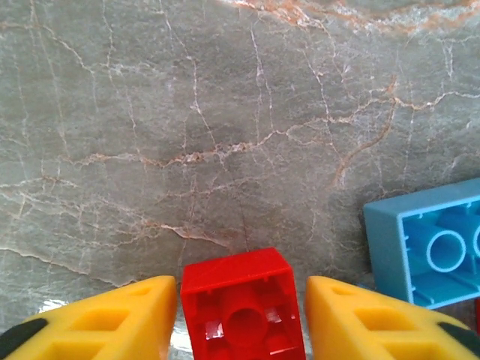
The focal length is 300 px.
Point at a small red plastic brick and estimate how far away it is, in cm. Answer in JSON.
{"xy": [238, 298], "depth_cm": 8.2}
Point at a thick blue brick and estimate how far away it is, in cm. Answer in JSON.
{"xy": [422, 232], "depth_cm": 9.0}
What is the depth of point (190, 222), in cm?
10.2
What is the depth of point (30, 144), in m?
0.094
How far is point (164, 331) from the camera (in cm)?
8.2
